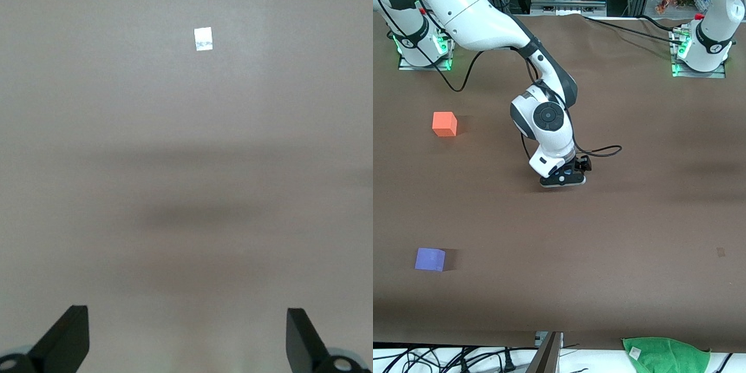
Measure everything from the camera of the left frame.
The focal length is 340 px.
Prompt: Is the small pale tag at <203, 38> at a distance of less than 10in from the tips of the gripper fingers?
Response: Nope.

